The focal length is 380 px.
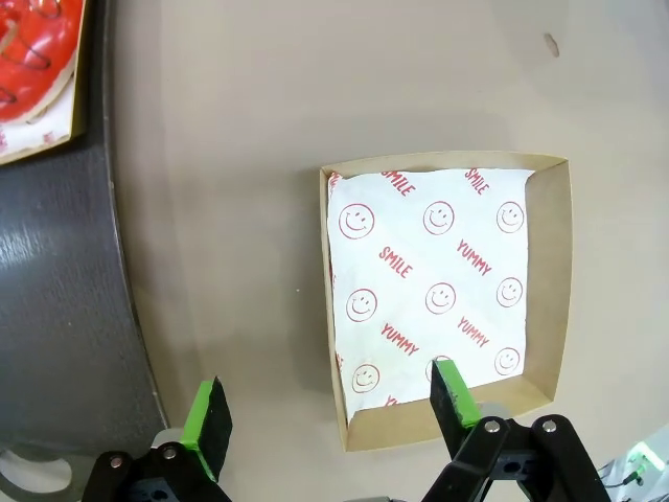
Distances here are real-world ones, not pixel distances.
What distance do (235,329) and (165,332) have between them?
0.040 metres

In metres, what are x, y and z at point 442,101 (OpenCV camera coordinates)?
(0.058, -0.083, 0.186)

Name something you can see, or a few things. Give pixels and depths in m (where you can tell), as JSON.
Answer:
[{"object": "empty lined box", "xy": [445, 294], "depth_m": 0.204}, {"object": "red donut", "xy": [31, 51]}, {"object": "dark tray", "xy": [51, 314], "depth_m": 0.176}]

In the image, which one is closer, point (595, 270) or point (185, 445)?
point (185, 445)

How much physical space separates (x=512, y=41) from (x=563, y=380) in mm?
231

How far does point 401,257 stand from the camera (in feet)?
0.650

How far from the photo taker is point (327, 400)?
8.17 inches

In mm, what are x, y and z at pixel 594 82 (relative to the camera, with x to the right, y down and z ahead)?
(176, -118, 194)

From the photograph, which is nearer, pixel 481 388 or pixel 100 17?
pixel 100 17

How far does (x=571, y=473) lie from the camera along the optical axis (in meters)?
0.067

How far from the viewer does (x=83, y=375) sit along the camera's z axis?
0.606 ft

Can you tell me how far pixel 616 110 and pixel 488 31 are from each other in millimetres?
113

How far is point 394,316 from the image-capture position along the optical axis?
0.204 meters

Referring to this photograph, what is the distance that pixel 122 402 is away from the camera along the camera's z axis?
191mm

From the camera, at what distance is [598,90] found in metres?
0.195

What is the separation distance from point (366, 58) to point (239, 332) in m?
0.159

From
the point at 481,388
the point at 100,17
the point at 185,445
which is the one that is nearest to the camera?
the point at 185,445

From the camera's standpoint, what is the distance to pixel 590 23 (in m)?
0.187
